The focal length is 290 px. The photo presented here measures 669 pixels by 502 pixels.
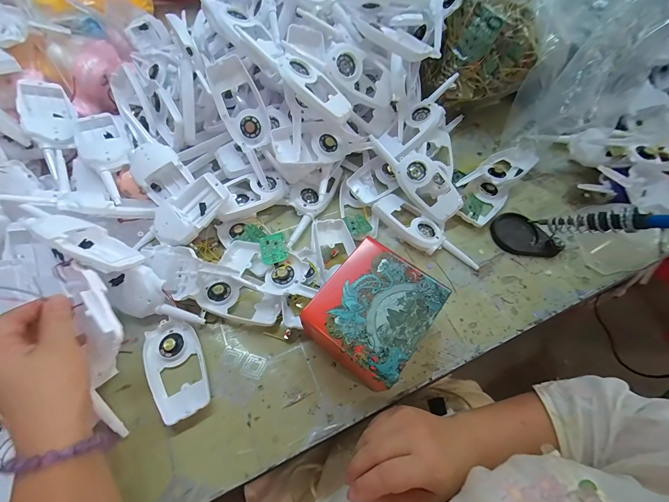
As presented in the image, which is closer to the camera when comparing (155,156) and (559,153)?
(155,156)

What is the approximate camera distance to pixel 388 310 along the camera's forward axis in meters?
0.287

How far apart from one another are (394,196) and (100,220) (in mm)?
407

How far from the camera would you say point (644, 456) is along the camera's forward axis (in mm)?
233

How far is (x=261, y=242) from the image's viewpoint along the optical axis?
38.2cm

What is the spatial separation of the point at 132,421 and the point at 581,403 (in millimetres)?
477

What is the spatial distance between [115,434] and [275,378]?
170mm

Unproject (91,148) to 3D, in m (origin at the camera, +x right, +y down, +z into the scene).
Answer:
(-0.328, -0.139, 0.395)

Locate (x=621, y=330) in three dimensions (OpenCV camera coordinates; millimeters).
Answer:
(1116, 307, 1136)

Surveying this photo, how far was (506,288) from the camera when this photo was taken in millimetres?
398

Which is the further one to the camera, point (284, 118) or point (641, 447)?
point (284, 118)

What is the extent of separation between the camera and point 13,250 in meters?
0.337

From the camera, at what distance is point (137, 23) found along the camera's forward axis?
0.540m

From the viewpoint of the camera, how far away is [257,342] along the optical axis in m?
0.360

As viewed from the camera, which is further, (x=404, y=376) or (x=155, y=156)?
(x=155, y=156)

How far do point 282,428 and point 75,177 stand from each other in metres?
0.434

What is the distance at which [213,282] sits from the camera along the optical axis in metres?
0.383

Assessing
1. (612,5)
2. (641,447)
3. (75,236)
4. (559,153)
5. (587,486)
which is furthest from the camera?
(559,153)

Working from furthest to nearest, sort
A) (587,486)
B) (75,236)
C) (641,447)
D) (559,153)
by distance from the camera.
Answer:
(559,153)
(75,236)
(641,447)
(587,486)

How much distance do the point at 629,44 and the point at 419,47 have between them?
258mm

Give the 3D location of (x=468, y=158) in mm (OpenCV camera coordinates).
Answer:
(236, -163, 514)

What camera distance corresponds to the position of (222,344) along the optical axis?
0.356 meters

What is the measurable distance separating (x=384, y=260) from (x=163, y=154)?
329 millimetres
